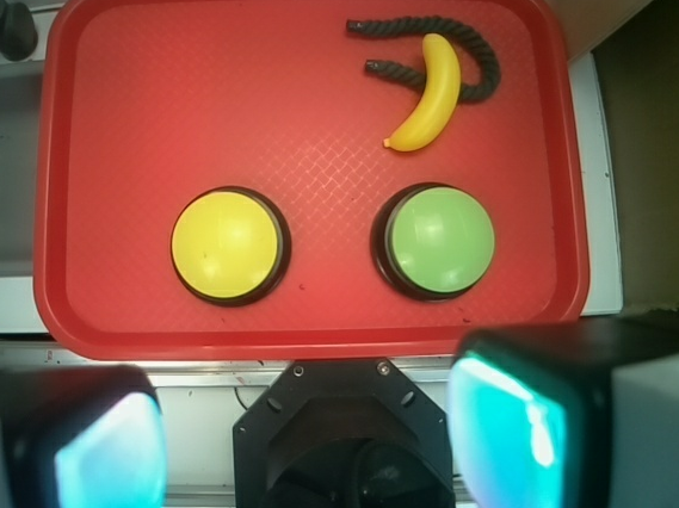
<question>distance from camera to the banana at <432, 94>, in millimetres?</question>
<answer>283</answer>
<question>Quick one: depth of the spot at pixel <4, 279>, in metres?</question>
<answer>0.282</answer>
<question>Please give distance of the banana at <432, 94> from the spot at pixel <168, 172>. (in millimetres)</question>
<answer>206</answer>
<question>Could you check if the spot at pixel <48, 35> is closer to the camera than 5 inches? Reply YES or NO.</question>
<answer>NO.</answer>
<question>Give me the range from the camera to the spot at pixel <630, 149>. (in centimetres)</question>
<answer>31.2</answer>
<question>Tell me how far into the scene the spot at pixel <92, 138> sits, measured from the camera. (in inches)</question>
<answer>11.5</answer>
